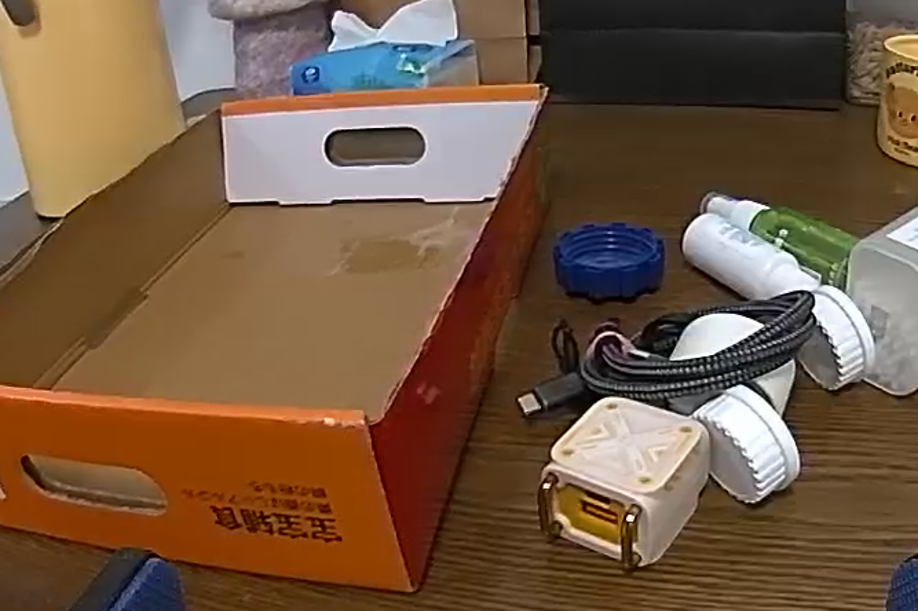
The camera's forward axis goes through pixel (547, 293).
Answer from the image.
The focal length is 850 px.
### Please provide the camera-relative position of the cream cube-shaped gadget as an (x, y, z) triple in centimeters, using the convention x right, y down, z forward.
(2.9, 4.9, 25.3)

